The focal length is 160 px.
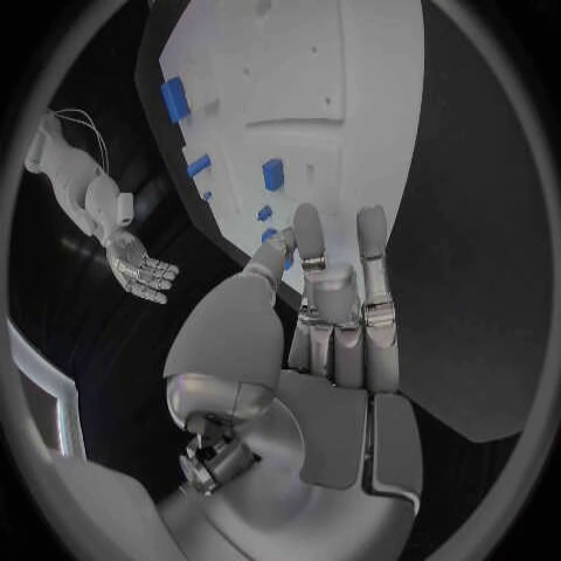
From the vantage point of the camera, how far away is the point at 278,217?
0.205 m

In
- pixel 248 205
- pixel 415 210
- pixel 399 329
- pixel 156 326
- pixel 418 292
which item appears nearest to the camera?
pixel 415 210

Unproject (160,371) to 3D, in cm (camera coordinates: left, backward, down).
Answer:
(62.9, -62.6, 37.4)

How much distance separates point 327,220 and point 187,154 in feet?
0.988

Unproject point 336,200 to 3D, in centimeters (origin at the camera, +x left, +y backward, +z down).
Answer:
(-4.5, -12.5, -5.5)

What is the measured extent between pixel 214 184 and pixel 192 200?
298 mm

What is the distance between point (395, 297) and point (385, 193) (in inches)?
3.99

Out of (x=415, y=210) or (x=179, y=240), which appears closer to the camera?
(x=415, y=210)

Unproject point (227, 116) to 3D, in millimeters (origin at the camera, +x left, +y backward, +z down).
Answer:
(66, -146, -158)

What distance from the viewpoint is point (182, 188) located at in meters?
0.458

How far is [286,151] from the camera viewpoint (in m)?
0.126

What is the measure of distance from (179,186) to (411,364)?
0.755 meters

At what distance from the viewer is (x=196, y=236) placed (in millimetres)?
1105

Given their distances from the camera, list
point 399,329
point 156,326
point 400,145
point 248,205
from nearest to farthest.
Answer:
point 400,145 < point 399,329 < point 248,205 < point 156,326

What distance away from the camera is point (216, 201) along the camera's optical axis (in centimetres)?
27.9

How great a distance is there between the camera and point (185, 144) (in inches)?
10.34

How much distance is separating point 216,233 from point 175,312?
0.586 metres

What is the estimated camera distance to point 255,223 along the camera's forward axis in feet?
0.847

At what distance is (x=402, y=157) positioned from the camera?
0.250ft

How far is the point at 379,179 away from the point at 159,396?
97.5cm

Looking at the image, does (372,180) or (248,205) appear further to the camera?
(248,205)

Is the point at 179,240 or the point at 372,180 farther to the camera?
the point at 179,240

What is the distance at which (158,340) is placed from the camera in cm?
70.9
